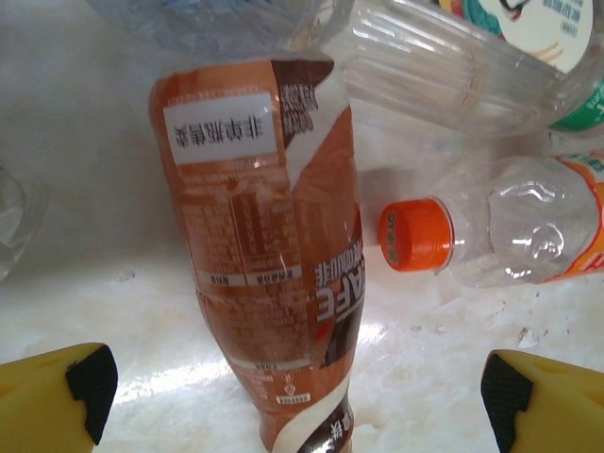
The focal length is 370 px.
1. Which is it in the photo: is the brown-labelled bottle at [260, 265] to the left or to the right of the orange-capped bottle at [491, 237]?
left
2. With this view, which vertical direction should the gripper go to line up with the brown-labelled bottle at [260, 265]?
up
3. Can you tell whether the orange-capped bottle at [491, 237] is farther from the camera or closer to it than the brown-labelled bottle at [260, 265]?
farther
